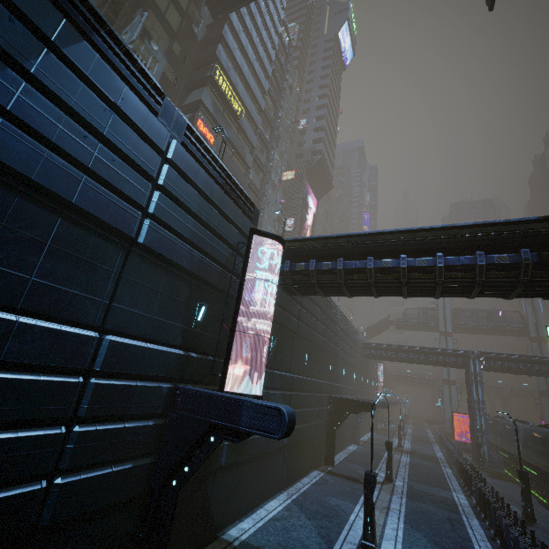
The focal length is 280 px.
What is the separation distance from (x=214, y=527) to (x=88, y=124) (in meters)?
13.1

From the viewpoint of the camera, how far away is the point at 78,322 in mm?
6284

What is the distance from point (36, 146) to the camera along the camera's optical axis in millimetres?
5318

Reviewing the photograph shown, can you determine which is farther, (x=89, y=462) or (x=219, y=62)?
(x=219, y=62)

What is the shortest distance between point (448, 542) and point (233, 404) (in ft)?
42.9

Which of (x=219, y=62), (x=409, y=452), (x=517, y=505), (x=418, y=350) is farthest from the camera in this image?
(x=418, y=350)

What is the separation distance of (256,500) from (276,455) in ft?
7.61

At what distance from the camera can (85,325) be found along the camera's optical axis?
21.2ft

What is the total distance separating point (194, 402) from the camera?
7.82 m

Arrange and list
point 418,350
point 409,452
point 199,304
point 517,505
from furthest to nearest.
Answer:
point 418,350 > point 409,452 > point 517,505 > point 199,304

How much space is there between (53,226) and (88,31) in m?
4.92

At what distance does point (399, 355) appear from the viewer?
3740cm

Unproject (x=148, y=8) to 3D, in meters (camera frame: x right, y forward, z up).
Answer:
(-9.59, 21.40, 20.29)

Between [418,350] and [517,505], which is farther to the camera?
[418,350]

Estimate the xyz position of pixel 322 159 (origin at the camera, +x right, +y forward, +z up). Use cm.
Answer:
(902, 5305, 2166)

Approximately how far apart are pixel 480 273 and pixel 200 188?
10836mm

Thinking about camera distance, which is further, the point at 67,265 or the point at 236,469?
the point at 236,469

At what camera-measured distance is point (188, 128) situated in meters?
9.85

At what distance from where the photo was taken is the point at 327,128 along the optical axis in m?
57.5

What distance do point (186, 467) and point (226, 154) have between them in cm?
2637

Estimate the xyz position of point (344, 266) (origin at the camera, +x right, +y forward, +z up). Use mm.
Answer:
(3236, 13059, 352)

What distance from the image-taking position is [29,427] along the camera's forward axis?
17.3 feet

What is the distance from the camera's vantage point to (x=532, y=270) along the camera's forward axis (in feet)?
34.0
